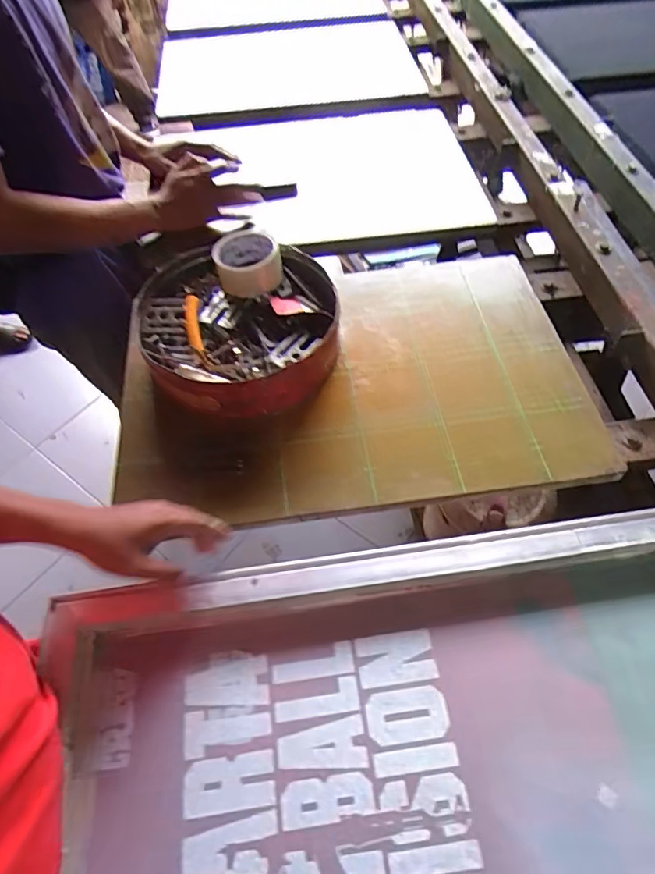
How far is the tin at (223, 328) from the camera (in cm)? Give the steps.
Opposite edges: (134, 317), (339, 317)
Real span ≈ 27.2 cm
Apparent span = 339 − 134 = 205 px
Focal length ≈ 520 px
Depth = focal length × real span ÷ apparent span = 520 × 27.2 ÷ 205 = 69.0 cm
